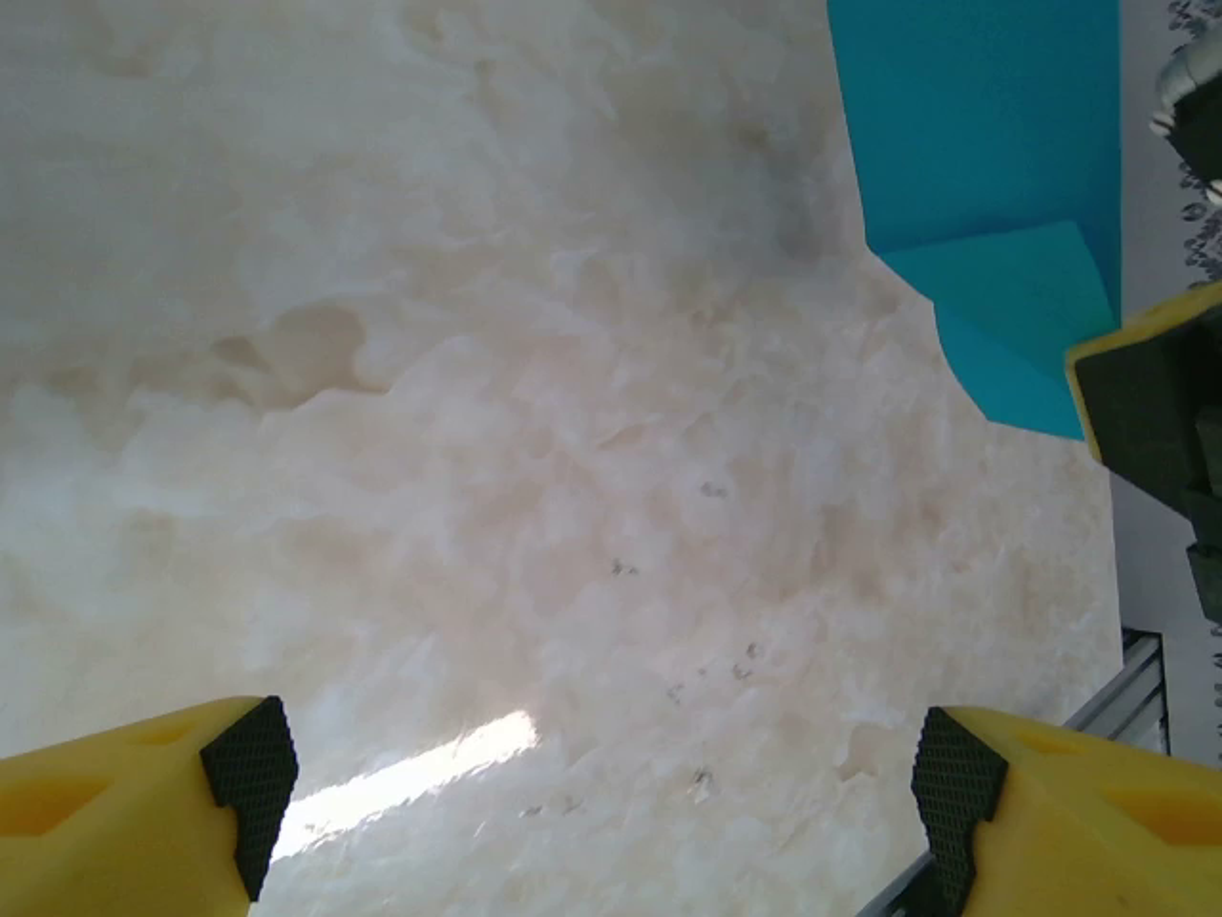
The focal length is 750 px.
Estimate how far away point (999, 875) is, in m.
0.076
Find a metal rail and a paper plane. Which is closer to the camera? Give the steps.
Metal rail: pixel (1146, 690), depth ≈ 61.4 cm
Paper plane: pixel (974, 155), depth ≈ 23.1 cm
Comparison: 23.1 < 61.4
Answer: paper plane
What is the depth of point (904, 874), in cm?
38.1
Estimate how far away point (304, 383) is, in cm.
20.2
